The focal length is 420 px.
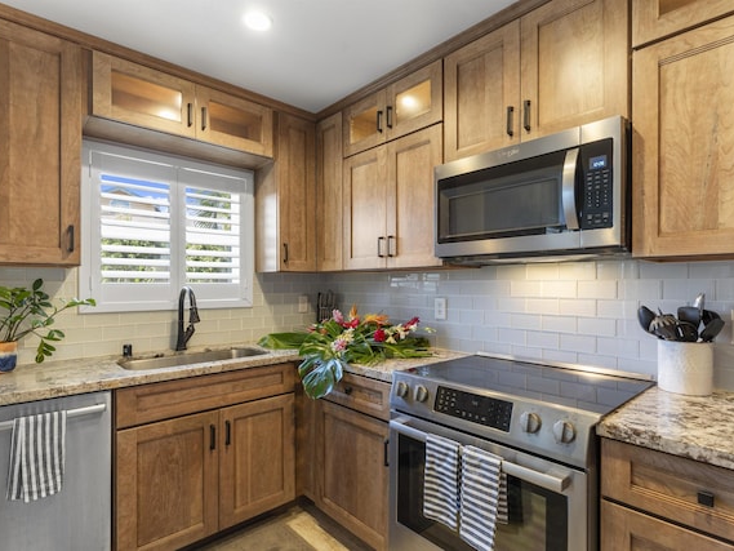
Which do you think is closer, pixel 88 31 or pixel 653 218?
pixel 653 218

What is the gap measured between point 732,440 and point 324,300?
2438 mm

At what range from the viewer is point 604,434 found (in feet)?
3.85

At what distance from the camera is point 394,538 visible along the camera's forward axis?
1786 millimetres

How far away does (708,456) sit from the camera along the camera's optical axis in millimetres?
989

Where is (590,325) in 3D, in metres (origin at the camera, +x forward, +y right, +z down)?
(1.83, 0.98, 0.22)

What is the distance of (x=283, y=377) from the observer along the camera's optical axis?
7.53ft

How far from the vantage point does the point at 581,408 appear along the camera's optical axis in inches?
50.0

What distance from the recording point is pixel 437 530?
1.62m

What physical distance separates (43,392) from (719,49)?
2542 millimetres

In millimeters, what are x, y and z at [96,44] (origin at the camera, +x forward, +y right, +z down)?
(1972, -1238, -1057)

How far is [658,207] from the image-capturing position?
1.37m

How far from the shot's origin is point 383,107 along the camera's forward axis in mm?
2342

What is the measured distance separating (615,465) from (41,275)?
254 centimetres

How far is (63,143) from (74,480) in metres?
1.42

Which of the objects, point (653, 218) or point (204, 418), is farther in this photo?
point (204, 418)

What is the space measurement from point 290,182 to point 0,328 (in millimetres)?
1634

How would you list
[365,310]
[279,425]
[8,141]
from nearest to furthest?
1. [8,141]
2. [279,425]
3. [365,310]

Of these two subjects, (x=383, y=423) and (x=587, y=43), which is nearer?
(x=587, y=43)

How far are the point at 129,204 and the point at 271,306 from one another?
3.50 feet

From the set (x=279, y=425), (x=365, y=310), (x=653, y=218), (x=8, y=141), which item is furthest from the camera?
(x=365, y=310)

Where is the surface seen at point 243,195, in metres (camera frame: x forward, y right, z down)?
(2.84, -0.82, -0.53)

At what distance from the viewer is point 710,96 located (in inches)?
50.1
